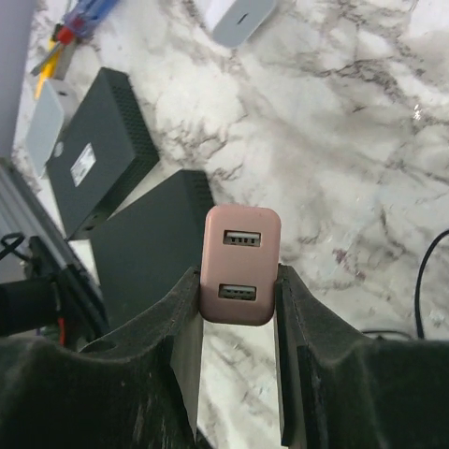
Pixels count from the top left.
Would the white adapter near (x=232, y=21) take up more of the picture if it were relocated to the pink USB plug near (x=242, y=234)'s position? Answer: yes
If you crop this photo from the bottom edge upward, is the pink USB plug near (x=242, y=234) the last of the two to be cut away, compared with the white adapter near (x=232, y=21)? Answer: no
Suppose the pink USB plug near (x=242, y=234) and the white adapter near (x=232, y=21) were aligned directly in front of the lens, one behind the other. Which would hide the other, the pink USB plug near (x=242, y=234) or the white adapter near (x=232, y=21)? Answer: the pink USB plug
